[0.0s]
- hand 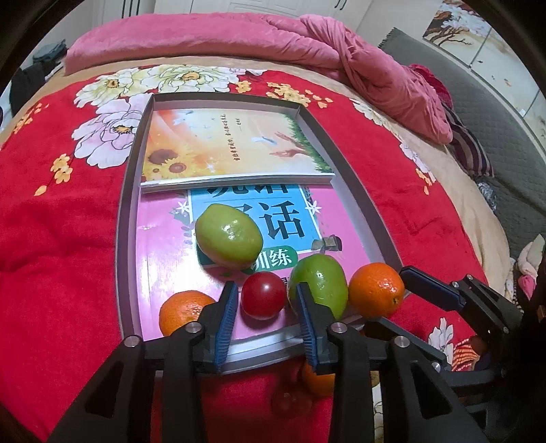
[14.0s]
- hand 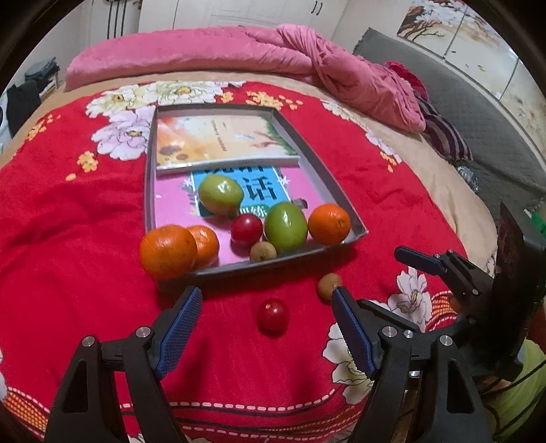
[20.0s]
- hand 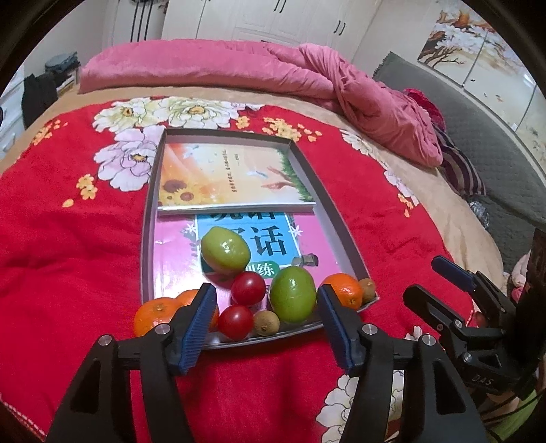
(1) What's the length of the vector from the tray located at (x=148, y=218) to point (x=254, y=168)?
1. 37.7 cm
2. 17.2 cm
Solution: 2
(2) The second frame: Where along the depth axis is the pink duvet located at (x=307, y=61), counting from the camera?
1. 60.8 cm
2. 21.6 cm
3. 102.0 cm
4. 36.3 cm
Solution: 1
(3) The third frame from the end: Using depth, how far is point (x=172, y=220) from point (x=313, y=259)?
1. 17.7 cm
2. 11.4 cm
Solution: 2
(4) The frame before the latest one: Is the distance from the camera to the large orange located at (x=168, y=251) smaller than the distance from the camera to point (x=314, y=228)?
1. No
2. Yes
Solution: 2
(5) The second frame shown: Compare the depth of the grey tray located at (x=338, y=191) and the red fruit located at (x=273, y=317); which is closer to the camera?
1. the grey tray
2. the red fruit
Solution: 2
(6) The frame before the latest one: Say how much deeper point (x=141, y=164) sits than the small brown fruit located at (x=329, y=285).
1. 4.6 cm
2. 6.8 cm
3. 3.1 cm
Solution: 3
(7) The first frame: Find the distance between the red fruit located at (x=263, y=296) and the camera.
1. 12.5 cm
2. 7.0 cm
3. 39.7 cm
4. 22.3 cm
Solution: 1
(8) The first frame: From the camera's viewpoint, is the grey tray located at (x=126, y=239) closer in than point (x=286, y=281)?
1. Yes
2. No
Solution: 1
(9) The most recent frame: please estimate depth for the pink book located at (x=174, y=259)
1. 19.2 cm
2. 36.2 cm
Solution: 1
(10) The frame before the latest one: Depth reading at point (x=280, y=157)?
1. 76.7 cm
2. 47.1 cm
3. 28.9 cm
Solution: 3
